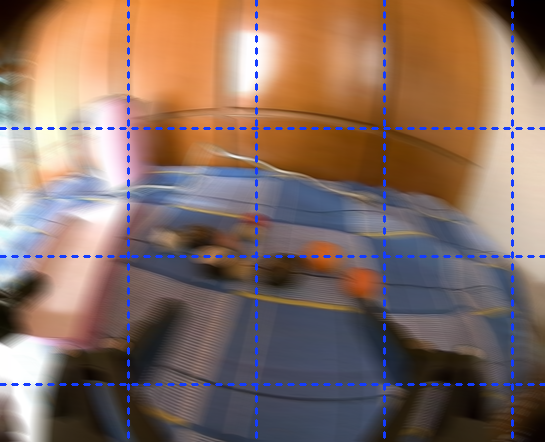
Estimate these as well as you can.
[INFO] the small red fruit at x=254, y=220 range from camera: 320 millimeters.
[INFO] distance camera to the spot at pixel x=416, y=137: 399 millimeters.
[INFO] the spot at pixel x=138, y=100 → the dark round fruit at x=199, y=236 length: 405 millimeters.
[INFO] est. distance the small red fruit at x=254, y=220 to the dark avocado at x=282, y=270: 116 millimeters.
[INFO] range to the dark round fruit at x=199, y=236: 275 millimeters.
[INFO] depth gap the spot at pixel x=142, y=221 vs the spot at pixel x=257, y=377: 171 millimeters.
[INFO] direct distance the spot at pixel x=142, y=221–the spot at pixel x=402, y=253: 446 millimeters.
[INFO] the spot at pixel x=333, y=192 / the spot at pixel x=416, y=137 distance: 308 millimeters.
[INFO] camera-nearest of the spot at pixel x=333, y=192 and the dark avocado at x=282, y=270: The dark avocado at x=282, y=270.
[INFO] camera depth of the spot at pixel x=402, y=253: 295 millimeters.
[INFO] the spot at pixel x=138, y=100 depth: 354 millimeters.
